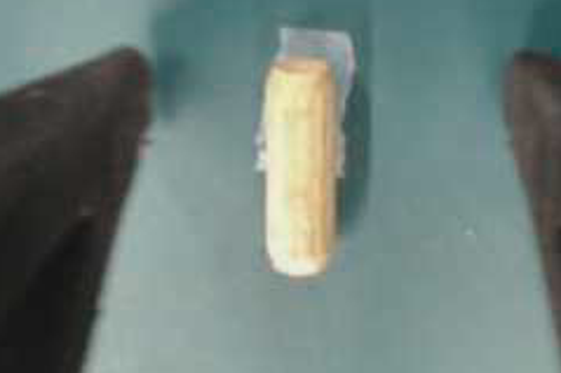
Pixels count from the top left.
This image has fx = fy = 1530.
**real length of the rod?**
approximately 26 mm

